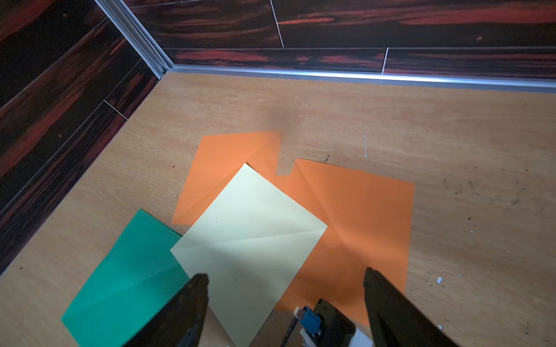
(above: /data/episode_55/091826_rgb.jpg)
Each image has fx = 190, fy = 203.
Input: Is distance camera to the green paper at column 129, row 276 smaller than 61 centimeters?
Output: Yes
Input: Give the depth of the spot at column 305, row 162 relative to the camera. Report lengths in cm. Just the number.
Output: 35.0
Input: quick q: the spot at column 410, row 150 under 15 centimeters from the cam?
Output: No
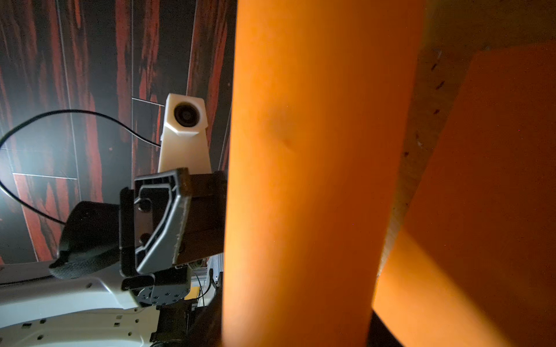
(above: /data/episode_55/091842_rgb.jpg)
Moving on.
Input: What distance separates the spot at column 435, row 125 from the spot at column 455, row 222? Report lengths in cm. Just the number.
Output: 4.7
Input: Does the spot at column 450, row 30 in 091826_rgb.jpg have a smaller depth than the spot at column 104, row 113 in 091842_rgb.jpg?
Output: Yes
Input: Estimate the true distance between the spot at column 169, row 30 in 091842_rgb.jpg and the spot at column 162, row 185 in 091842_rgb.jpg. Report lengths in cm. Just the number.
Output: 47.6
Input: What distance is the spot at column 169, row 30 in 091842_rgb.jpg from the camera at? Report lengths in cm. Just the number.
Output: 43.6
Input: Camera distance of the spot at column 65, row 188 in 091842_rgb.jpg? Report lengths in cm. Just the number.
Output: 52.3
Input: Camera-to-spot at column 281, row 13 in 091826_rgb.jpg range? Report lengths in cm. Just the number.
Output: 39.7
